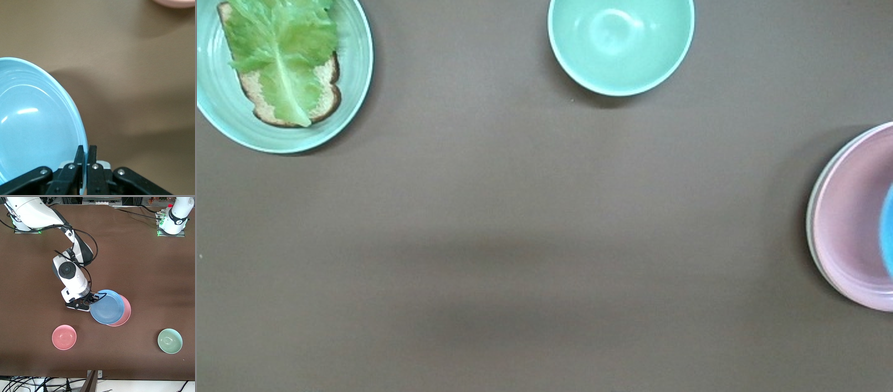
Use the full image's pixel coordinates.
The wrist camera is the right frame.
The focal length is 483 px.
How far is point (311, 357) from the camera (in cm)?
55.0
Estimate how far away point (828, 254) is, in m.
0.499
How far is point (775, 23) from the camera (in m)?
0.483
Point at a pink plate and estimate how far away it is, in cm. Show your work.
Position in the image: (855, 216)
Opposite edges: (849, 142), (849, 298)
Size in the image = 298 - 142 = 156 px
Physical size ≈ 16.1 cm
Depth = focal length * physical size / size in the image = 483 * 16.1 / 156 = 49.8 cm
